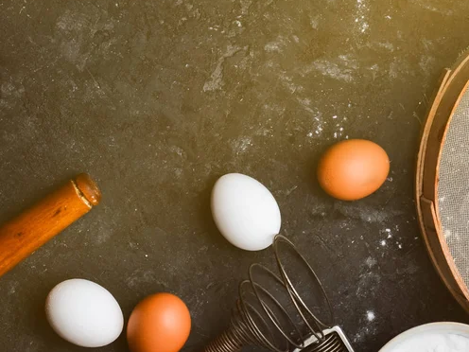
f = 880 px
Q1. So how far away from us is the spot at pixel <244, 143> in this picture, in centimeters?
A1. 63.9

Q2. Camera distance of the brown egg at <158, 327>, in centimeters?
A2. 60.5

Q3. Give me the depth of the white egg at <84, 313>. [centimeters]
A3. 59.7

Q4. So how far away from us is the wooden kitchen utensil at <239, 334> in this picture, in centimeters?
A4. 61.4

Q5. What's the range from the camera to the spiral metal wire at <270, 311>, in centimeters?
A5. 62.1

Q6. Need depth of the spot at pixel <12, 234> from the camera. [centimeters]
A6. 59.3

